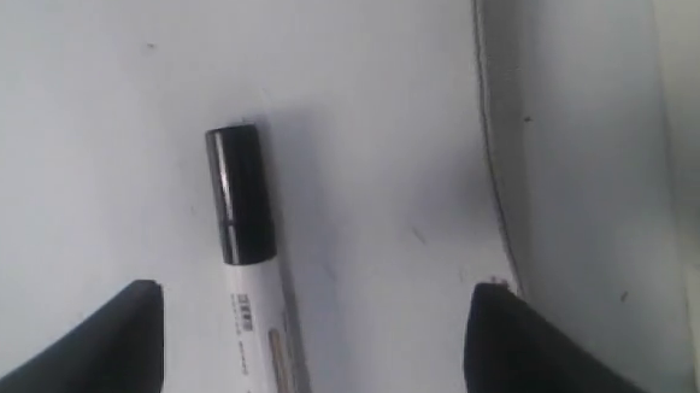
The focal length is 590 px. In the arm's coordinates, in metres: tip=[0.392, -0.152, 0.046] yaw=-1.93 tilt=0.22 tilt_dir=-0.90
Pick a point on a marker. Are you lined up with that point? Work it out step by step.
Marker: pixel (256, 295)
Going straight down, the gripper lands at: (299, 246)
Error right in the image ≈ -0.012 m
Error up in the image ≈ -0.010 m
Image right, in the arm's axes = (cos(yaw), sin(yaw)) = (cos(-1.93), sin(-1.93)) = (-0.352, -0.936)
Image up, in the arm's axes = (-sin(yaw), cos(yaw)) = (0.936, -0.352)
Move = error right × image right + error up × image up = -0.012 × (-0.352, -0.936) + (-0.010) × (0.936, -0.352) = (-0.005, 0.015) m
New position = tip + move = (0.392, -0.152) + (-0.005, 0.015) = (0.387, -0.137) m
Distance to move = √((-0.005)² + 0.015²) = 0.016 m
Lined up (within 0.02 m)? 0.016 < 0.02, so yes
